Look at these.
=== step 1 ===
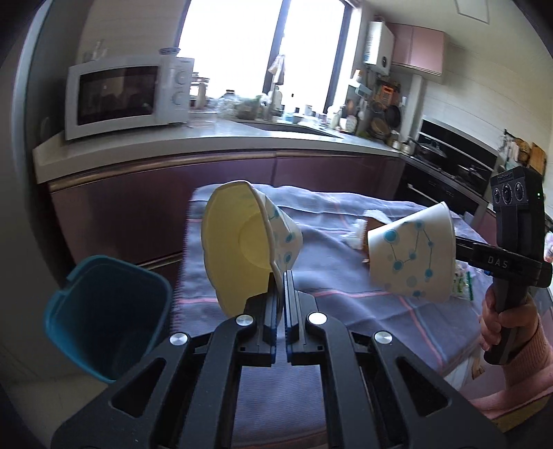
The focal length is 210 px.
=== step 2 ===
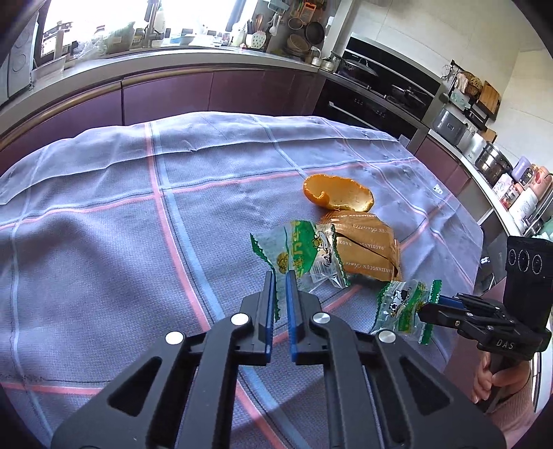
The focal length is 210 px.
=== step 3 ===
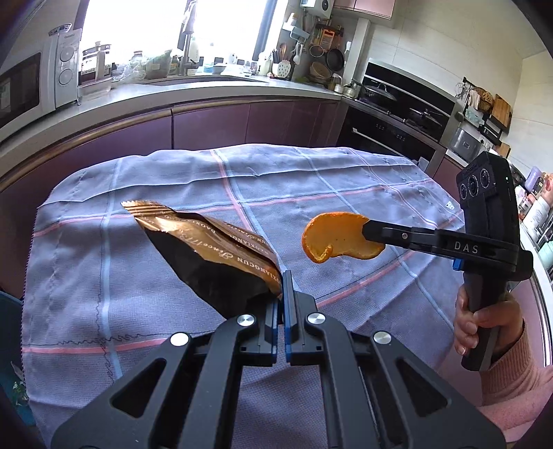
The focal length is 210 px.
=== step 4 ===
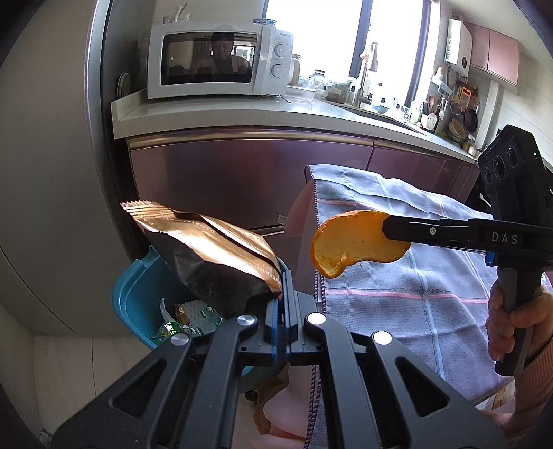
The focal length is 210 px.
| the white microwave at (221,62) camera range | 47.1 cm |
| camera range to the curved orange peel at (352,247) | 15.2 cm |
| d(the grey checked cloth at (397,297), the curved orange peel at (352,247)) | 10.4 cm |
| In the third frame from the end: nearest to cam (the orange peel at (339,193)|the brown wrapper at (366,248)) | the brown wrapper |
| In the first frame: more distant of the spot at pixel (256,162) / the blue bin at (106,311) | the spot at pixel (256,162) |
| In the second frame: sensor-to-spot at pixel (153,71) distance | 37.7 cm |
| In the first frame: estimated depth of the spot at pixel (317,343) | 6.8 cm |
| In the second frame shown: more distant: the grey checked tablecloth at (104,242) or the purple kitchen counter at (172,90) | the purple kitchen counter |
